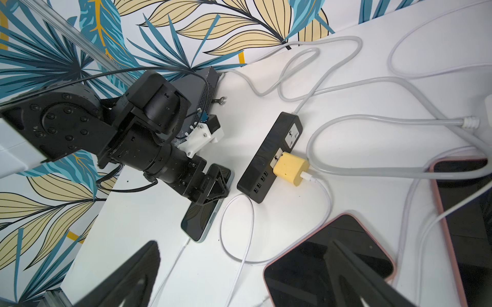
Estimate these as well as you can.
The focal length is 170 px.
Compute the distance between the fingertips and the phone at (296,277).
Answer: 18.1cm
What's the approach distance from the fingertips to the black power strip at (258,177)?
Answer: 17.2cm
Compute the lateral displacement of the black power strip from the center of the fingertips.
Answer: right by 2.5cm
